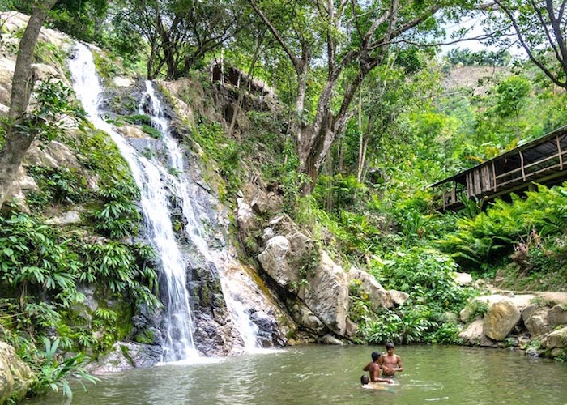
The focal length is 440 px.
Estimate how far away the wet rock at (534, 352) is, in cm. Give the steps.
Opposite edges: (525, 350), (540, 354)
Real size ≈ 32.8 cm
Size in the image = √((540 - 525)² + (354 - 350)²) = 16 px
Distance from the camera = focal length × real size / size in the image = 440 × 32.8 / 16 = 902.0 cm
